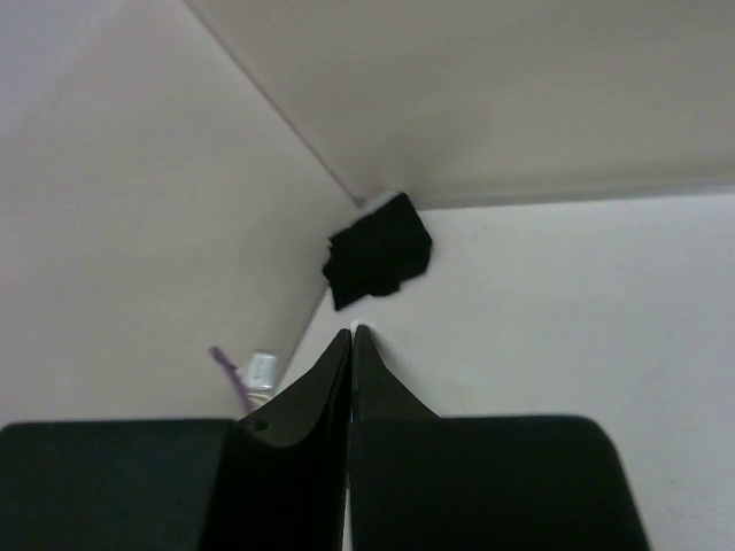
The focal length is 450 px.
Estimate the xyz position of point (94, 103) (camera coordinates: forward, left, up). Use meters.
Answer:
(0.647, 0.398, 0.255)

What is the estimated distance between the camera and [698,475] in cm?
43.5

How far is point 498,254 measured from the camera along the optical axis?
72.5 centimetres

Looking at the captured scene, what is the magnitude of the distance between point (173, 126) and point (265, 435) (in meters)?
0.786

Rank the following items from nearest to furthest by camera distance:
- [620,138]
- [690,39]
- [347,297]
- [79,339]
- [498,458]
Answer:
1. [498,458]
2. [690,39]
3. [620,138]
4. [79,339]
5. [347,297]

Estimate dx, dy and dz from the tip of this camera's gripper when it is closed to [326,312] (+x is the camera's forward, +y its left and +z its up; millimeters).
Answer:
(736, 79, -46)

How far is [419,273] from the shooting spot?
79.8 cm

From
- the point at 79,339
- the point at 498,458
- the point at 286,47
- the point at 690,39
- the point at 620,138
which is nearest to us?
the point at 498,458

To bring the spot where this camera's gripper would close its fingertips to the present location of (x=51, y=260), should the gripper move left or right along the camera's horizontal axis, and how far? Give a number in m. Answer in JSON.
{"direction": "left", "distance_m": 0.437}

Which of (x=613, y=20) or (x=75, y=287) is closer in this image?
(x=613, y=20)

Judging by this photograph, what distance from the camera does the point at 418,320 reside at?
74.4 cm

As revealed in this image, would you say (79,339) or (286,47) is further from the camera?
(286,47)

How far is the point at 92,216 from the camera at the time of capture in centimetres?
65.6

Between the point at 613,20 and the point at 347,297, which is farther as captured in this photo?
the point at 347,297

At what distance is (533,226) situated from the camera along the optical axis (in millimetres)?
715

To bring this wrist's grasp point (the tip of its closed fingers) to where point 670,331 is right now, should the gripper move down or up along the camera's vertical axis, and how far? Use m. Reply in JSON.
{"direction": "down", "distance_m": 0.041}

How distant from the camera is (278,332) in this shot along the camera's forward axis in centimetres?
93.0

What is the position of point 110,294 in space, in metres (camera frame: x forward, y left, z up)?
(0.682, 0.393, -0.023)

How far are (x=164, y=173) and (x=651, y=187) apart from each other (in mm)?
742

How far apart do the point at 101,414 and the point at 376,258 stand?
51.0cm

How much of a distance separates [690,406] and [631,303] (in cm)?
14.0

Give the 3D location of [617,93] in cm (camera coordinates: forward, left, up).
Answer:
(55.2, -30.6, 23.0)

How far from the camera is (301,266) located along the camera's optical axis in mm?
968

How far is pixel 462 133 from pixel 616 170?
23.6 centimetres

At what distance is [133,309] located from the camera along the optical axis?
709mm

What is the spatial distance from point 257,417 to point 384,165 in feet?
2.809

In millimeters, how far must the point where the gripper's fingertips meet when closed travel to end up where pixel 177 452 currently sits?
117
